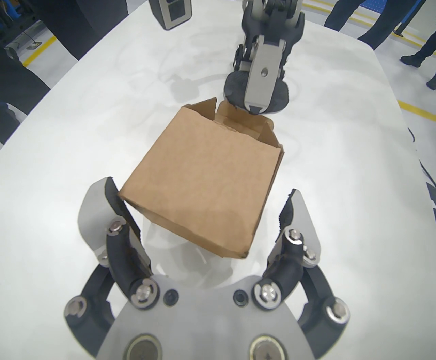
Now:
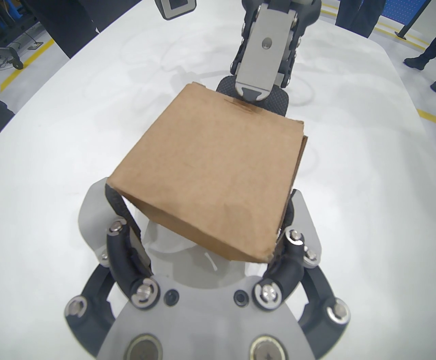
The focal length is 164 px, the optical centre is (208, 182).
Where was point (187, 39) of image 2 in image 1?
[183, 44]
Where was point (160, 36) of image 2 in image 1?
[158, 42]
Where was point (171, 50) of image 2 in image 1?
[169, 55]
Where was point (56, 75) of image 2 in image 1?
[63, 79]
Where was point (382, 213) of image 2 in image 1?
[356, 201]
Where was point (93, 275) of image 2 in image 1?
on the gripper
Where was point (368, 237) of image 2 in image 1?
[342, 222]
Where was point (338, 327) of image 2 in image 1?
on the gripper
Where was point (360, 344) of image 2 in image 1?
hidden
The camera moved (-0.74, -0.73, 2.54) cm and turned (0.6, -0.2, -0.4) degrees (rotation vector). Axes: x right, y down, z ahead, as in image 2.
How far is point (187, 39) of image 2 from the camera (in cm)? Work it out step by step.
Same point in image 1: (183, 44)
Lens distortion: too large to triangulate
Depth ~ 27.1 cm
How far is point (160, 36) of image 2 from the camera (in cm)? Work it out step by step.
Same point in image 1: (158, 42)
Lens distortion: too large to triangulate
Depth ~ 26.8 cm
